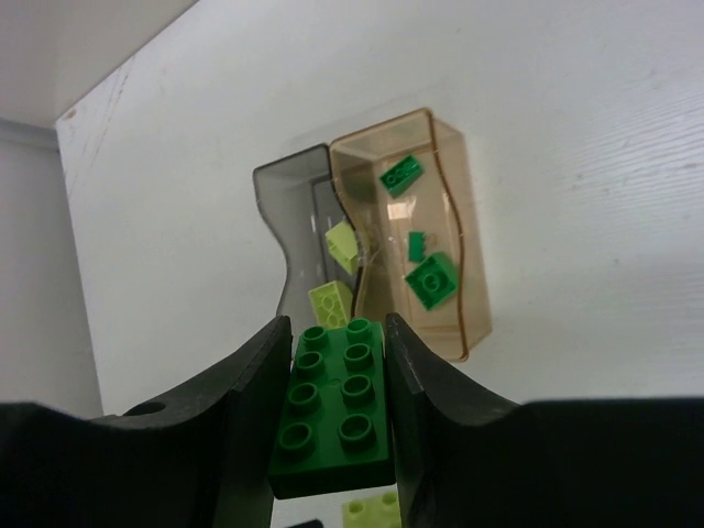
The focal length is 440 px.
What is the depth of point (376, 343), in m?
0.137
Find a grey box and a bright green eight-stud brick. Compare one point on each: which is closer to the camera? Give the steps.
Grey box: pixel (287, 210), depth: about 38.4 cm
Bright green eight-stud brick: pixel (334, 413), depth: about 11.1 cm
Depths: 11.1 < 38.4
Closer to the camera: bright green eight-stud brick
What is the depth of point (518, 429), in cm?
3.6
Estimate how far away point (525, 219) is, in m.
0.300
